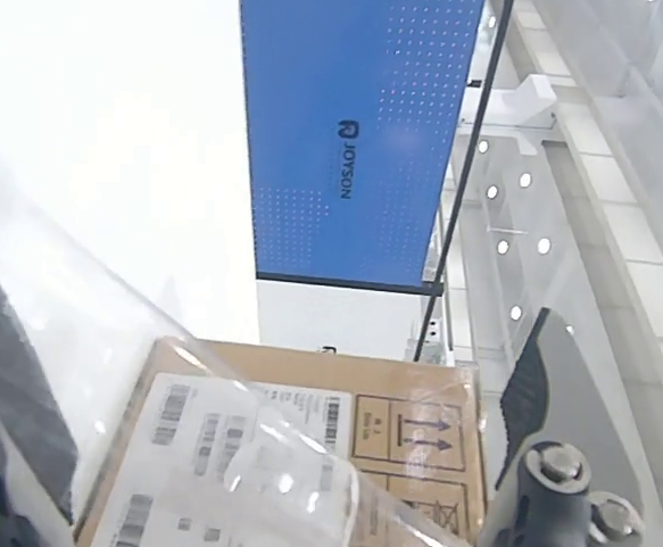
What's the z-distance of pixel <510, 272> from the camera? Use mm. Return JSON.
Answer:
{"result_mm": 7652}
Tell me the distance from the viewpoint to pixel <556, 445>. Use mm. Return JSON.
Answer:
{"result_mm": 90}
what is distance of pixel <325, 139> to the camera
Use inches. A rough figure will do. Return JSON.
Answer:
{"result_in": 93}
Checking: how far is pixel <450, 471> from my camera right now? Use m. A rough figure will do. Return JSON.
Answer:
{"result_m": 0.23}
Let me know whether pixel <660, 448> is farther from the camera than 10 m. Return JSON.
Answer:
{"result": false}
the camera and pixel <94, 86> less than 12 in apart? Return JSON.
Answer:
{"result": true}
